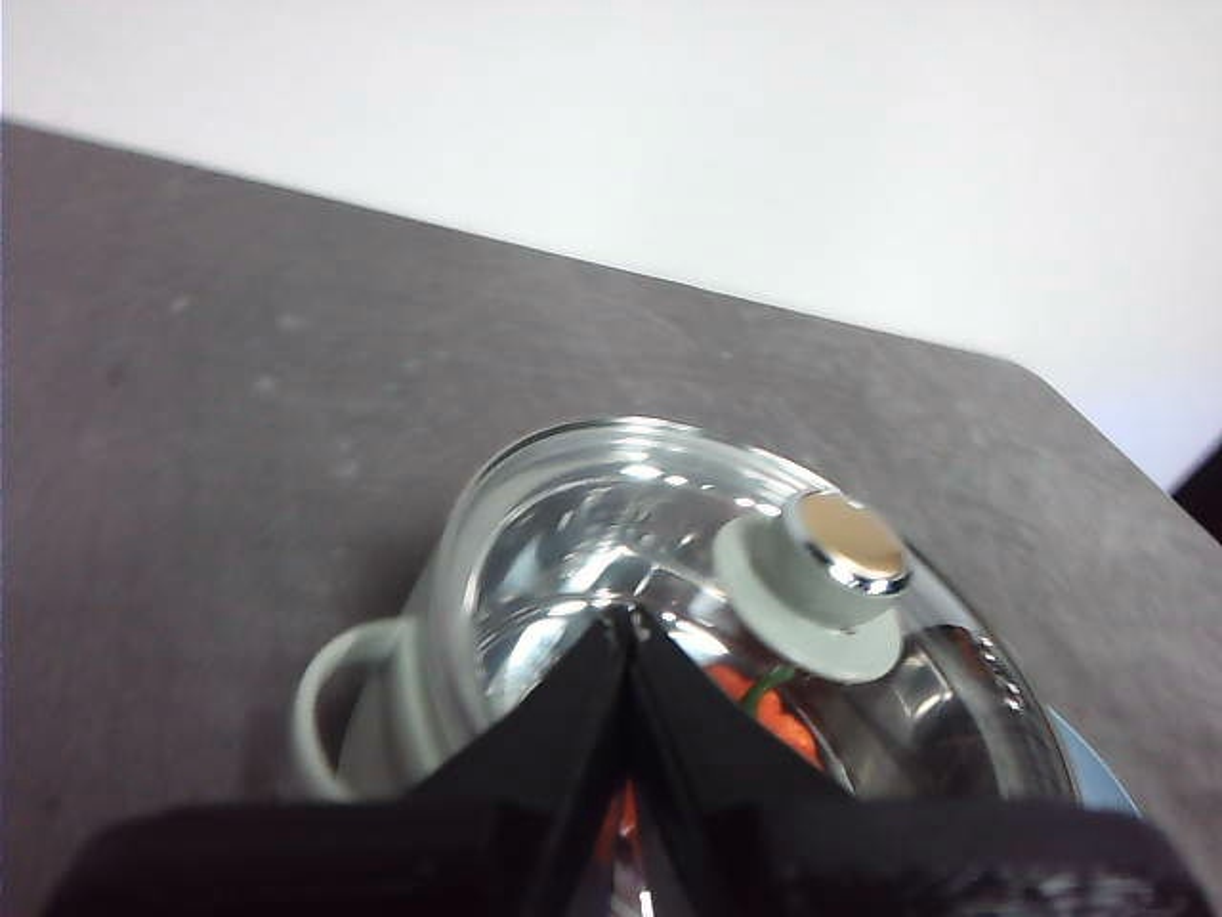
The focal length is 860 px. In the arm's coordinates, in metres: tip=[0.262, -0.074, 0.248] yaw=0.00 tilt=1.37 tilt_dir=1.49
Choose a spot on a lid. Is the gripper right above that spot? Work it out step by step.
Lid: at (631, 535)
Going straight down, the gripper lands: below the image
Gap right in the image ≈ 0.055 m
Gap up in the image ≈ 0.206 m
Image right, in the arm's axes = (cos(yaw), sin(yaw)) = (cos(0.00), sin(0.00)) = (1.000, 0.000)
Image up, in the arm's axes = (-sin(yaw), cos(yaw)) = (0.000, 1.000)
Move = gap right × image right + gap up × image up = 0.055 × (1.000, 0.000) + 0.206 × (0.000, 1.000) = (0.055, 0.206) m
New position = tip + move = (0.262, -0.074) + (0.055, 0.206) = (0.317, 0.132) m
Distance to move = √(0.055² + 0.206²) = 0.213 m
Lined up (within 0.02 m)? 0.213 ≥ 0.02, so no
